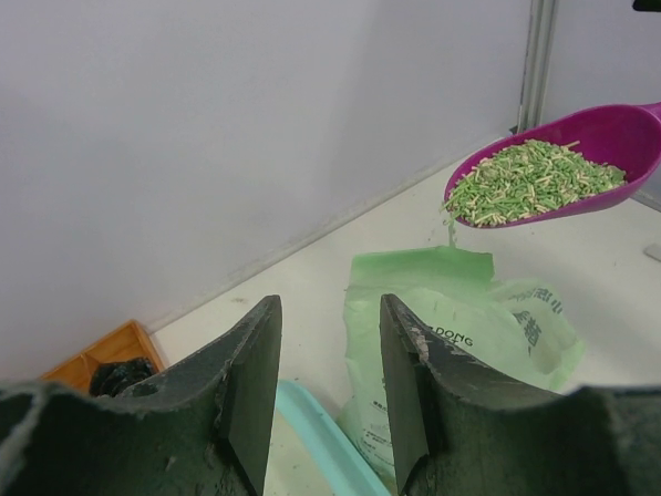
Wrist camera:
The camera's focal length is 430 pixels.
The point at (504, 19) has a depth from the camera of 0.761 metres.
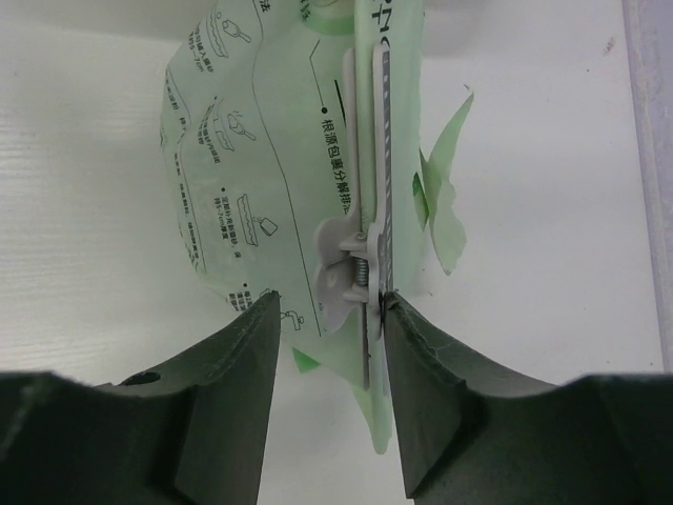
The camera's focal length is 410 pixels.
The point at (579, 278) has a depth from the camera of 0.449 metres.
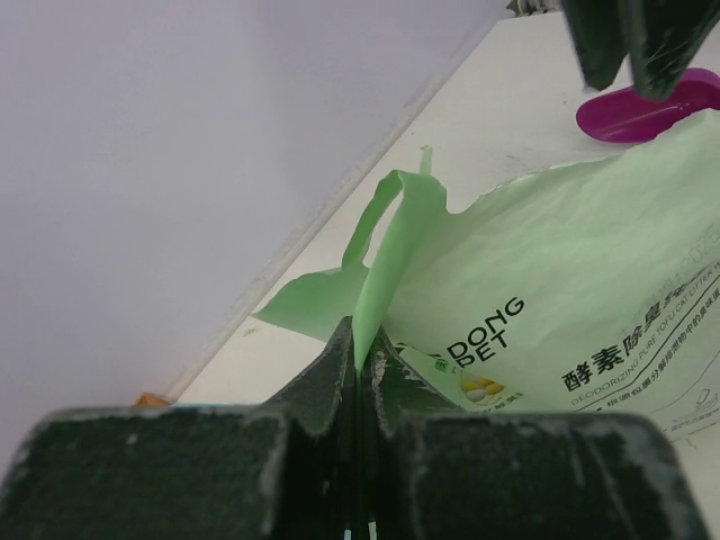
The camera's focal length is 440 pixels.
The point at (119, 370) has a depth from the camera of 0.588 metres.
